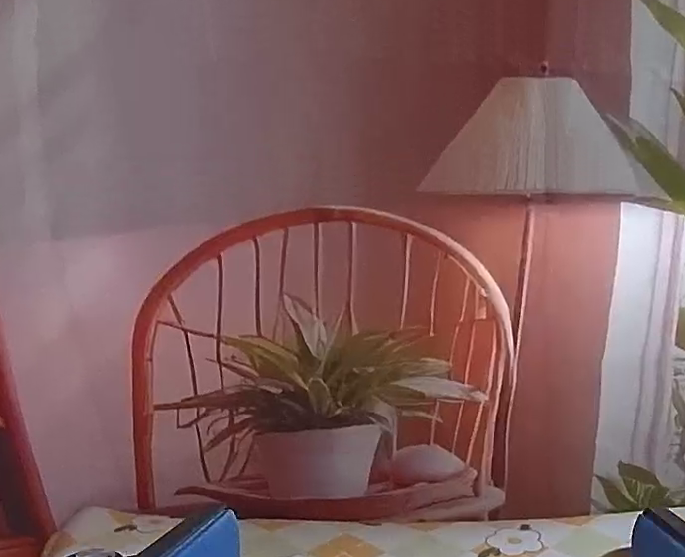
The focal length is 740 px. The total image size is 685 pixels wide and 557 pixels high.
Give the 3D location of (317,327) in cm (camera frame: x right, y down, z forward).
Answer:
(-2.6, 5.0, 76.4)

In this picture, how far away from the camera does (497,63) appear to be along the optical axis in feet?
2.294

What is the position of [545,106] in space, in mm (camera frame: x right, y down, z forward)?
(200, -176, 717)

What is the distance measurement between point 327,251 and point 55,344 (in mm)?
295

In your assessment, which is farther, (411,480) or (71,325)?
(411,480)

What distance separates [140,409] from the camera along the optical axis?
767mm

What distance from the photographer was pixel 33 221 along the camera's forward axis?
0.677 metres

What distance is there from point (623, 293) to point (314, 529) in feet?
1.407

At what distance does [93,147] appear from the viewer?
0.667m

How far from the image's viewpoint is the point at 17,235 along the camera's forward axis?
0.678 metres

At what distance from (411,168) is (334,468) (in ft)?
1.136

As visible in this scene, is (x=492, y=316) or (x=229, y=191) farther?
(x=492, y=316)

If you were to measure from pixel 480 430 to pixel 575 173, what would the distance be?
312 millimetres

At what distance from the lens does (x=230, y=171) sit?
695 millimetres

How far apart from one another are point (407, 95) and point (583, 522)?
473 millimetres

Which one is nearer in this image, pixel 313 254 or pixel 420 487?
pixel 313 254

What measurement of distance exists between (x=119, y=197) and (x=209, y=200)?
0.285ft

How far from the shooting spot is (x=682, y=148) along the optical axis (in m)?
0.756

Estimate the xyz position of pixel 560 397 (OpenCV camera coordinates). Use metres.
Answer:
(0.251, 0.136, 0.829)

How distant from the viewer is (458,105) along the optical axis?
2.317 ft

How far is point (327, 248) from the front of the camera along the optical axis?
734 mm
